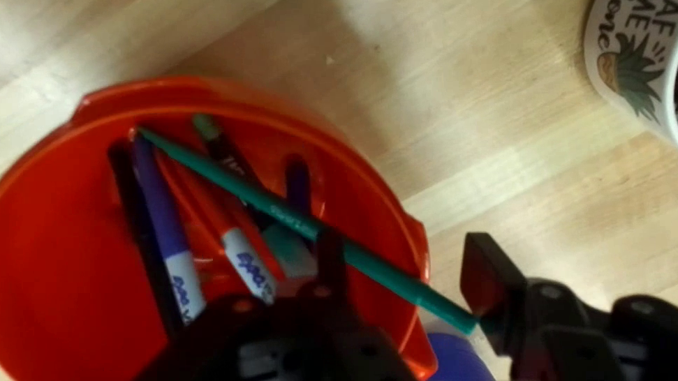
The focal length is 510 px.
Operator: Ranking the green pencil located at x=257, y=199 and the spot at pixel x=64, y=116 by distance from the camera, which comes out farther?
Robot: The spot at pixel x=64, y=116.
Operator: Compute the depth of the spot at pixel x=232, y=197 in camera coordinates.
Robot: 0.18 metres from the camera.
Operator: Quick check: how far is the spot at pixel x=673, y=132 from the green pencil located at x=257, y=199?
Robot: About 0.14 metres, straight-line.
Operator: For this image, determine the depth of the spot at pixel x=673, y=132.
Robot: 0.18 metres, roughly.
